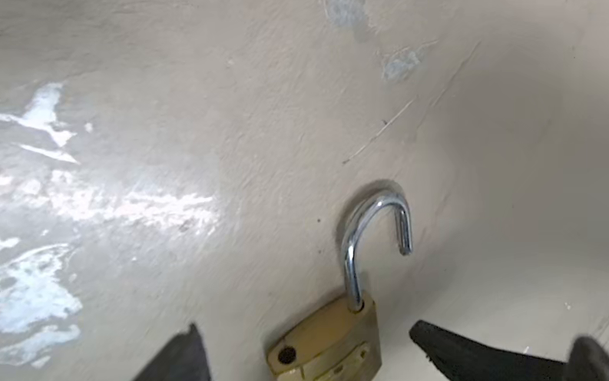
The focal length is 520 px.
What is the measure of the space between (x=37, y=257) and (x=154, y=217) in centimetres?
3.0

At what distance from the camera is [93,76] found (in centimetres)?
14.3

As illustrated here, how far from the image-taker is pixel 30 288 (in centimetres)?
16.4

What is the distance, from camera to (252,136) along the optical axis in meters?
0.175

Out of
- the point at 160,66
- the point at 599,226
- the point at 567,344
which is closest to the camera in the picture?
the point at 160,66

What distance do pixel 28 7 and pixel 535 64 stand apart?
0.693ft

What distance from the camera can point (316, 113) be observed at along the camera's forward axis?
18.5 centimetres

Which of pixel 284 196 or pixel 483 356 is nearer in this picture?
pixel 284 196

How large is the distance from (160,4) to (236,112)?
40 mm

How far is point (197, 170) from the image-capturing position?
17.2 cm

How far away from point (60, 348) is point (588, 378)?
15.0 cm

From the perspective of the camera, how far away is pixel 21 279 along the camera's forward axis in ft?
0.530

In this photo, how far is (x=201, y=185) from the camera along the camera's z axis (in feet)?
0.576

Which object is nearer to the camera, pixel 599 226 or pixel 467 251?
pixel 467 251

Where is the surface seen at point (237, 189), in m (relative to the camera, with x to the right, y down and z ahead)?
(-0.021, -0.002, 0.183)

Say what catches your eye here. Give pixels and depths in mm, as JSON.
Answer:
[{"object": "lock", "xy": [326, 366], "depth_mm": 226}]

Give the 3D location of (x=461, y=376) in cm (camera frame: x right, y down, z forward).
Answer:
(7.1, 7.5, 24.3)

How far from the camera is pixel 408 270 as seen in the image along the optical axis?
25.6 centimetres
